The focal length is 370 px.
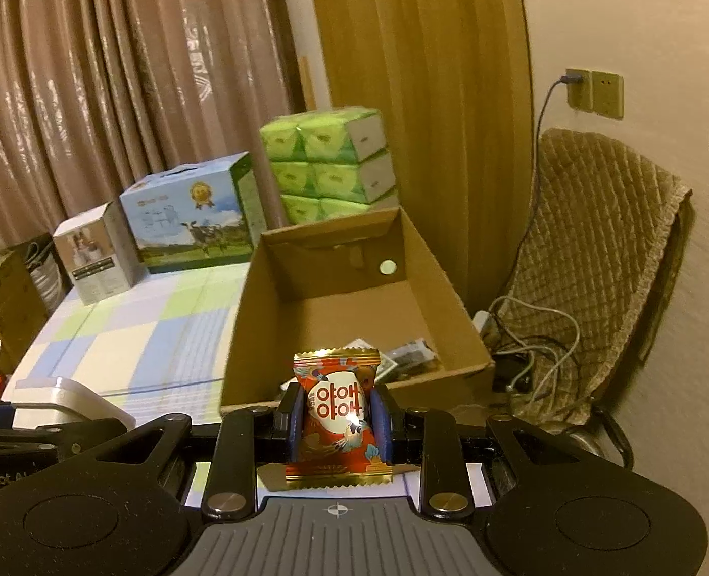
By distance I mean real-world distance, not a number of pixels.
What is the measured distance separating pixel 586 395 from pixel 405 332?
45.5 cm

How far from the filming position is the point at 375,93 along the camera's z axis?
73.2cm

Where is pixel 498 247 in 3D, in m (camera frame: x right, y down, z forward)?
(0.397, -0.114, 0.996)

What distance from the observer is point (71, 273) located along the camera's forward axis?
661 millimetres

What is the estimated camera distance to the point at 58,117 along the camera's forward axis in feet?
3.870

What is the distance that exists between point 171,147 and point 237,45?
51.7 cm

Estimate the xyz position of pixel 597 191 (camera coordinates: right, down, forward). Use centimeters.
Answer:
(46.7, -18.9, 60.5)

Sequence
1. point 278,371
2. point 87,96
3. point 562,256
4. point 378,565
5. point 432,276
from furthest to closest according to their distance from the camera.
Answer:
point 87,96 > point 562,256 > point 278,371 > point 432,276 > point 378,565

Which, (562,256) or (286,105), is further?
(286,105)

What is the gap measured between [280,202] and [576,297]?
27.77 inches

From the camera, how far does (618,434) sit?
428 millimetres

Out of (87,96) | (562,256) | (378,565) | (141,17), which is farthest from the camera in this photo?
(87,96)

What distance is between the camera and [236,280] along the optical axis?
69.4 cm

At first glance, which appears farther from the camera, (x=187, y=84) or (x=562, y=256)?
(x=187, y=84)

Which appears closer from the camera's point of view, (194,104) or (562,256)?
(562,256)

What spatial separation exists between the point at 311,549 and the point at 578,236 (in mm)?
805

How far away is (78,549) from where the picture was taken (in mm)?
34

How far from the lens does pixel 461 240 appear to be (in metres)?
0.957

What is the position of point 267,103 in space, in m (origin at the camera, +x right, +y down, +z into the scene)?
(-0.354, -0.771, 1.422)

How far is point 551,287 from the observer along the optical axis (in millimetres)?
792

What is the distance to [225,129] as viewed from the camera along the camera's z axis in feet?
4.587

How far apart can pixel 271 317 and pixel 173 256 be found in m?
0.374

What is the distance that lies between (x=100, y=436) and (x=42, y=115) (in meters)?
1.832
